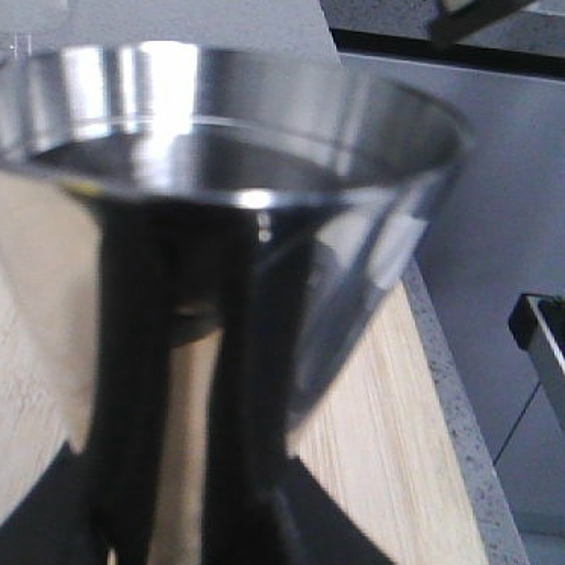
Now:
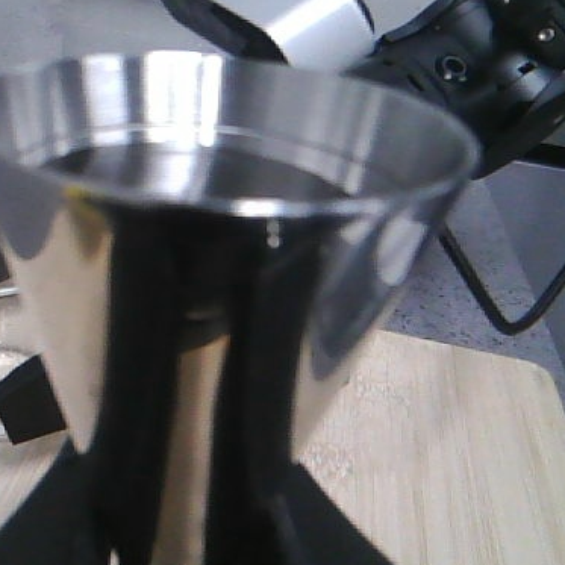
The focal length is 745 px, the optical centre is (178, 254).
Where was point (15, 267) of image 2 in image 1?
moved
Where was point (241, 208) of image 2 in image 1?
moved
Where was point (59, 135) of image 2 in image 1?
moved
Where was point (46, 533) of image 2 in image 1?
on the gripper
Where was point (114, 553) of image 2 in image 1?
on the gripper
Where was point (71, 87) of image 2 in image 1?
moved
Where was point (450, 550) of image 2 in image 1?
hidden
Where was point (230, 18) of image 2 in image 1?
moved
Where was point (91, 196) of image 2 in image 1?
moved
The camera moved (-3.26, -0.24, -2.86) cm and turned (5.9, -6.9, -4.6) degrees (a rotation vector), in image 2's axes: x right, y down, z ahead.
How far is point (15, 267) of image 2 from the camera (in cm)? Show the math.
Same point in image 1: it moved, so can't triangulate
Estimated depth ≈ 8.0 cm
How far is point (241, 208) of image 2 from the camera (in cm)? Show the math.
Same point in image 1: it moved, so can't triangulate
Estimated depth ≈ 6.3 cm
